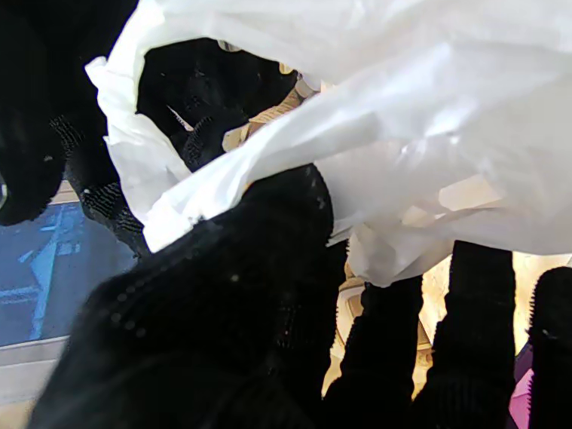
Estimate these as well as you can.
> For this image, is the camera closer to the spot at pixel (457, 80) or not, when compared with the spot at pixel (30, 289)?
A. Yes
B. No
A.
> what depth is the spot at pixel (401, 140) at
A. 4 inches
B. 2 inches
A.
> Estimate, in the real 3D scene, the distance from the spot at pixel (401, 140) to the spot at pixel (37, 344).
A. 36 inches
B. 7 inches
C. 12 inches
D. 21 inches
D.
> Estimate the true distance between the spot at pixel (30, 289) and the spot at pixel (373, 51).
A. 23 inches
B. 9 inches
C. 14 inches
A.
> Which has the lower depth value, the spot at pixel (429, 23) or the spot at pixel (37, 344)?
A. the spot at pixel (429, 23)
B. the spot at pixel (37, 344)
A.
